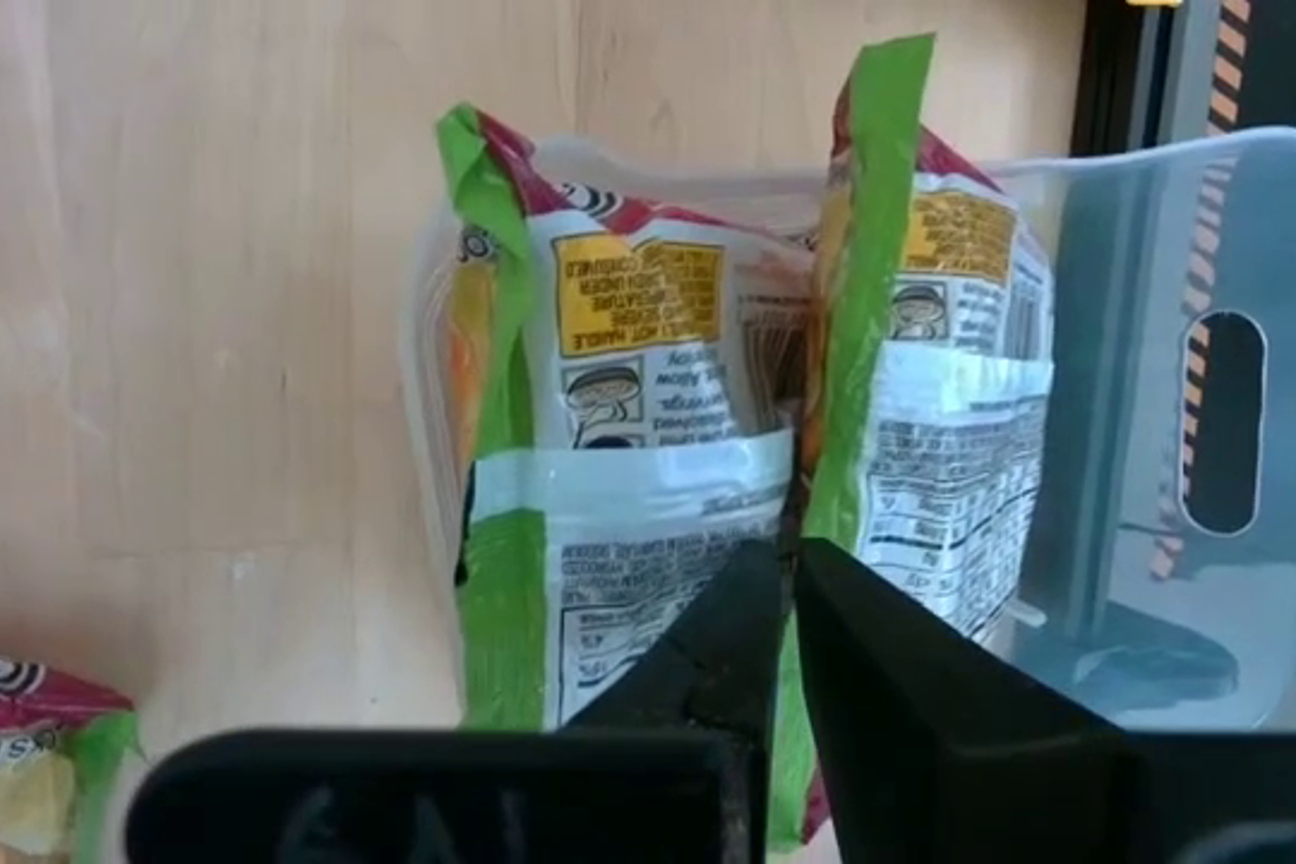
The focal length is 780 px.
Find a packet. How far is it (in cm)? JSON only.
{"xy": [632, 301], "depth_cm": 9.1}
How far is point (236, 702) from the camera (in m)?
0.160
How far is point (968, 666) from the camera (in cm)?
6.8
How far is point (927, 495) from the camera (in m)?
0.122
